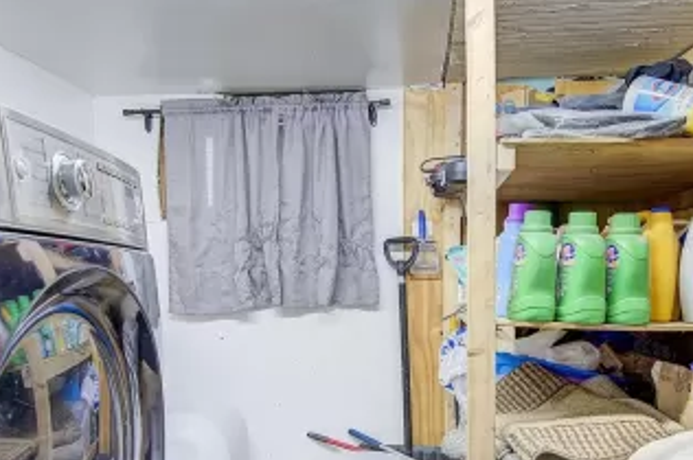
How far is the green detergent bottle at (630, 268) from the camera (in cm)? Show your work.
Edge pixels: (626, 212), (628, 325)
Actual size ≈ 27.7 cm
Apparent size = √((628 − 626)² + (325 − 212)²) = 113 px
Focal length ≈ 710 px
Depth = focal length × actual size ÷ apparent size = 710 × 27.7 ÷ 113 = 174.0 cm
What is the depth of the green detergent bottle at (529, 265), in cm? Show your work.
Edge pixels: (540, 208), (530, 323)
Actual size ≈ 28.5 cm
Apparent size = √((540 − 530)² + (323 − 208)²) = 115 px
Depth = focal length × actual size ÷ apparent size = 710 × 28.5 ÷ 115 = 176.0 cm
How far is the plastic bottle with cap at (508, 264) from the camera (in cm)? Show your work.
Edge pixels: (520, 202), (496, 316)
Actual size ≈ 30.1 cm
Apparent size = √((520 − 496)² + (316 − 202)²) = 116 px
Depth = focal length × actual size ÷ apparent size = 710 × 30.1 ÷ 116 = 184.2 cm
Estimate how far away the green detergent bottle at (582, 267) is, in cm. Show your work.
Edge pixels: (582, 210), (581, 325)
Actual size ≈ 28.4 cm
Apparent size = √((582 − 581)² + (325 − 210)²) = 115 px
Depth = focal length × actual size ÷ apparent size = 710 × 28.4 ÷ 115 = 175.3 cm
